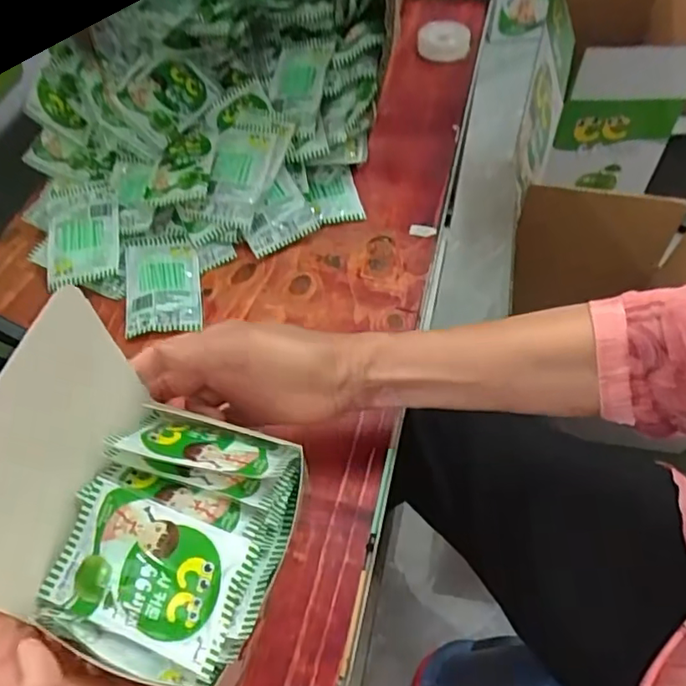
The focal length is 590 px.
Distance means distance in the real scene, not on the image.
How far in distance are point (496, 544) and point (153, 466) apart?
1.427ft

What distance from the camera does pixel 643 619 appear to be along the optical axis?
616 millimetres

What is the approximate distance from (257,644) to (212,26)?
585mm

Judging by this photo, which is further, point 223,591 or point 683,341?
point 683,341

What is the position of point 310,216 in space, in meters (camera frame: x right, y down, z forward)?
(-0.030, -0.120, 0.561)

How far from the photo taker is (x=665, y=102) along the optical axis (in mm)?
1022

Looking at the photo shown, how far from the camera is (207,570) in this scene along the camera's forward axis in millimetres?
306

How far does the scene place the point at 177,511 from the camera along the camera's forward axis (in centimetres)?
32.3

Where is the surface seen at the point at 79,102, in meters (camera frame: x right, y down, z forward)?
(-0.266, -0.243, 0.599)

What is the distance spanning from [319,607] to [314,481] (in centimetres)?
8.7

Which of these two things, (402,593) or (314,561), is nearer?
(314,561)

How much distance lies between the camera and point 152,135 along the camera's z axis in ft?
1.981

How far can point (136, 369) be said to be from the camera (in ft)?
1.197

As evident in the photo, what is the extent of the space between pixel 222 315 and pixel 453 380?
0.784 ft

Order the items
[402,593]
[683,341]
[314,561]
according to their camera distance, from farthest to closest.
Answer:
[402,593]
[314,561]
[683,341]

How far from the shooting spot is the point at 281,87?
62.7 centimetres

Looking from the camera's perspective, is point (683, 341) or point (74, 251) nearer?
point (683, 341)

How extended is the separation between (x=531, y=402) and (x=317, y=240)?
275 millimetres

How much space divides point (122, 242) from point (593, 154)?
901 millimetres

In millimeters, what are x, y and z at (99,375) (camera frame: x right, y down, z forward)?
(-140, 19, 341)

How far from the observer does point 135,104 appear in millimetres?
601

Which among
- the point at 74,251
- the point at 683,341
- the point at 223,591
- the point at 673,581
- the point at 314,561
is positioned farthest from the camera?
the point at 673,581

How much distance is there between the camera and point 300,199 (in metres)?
0.577
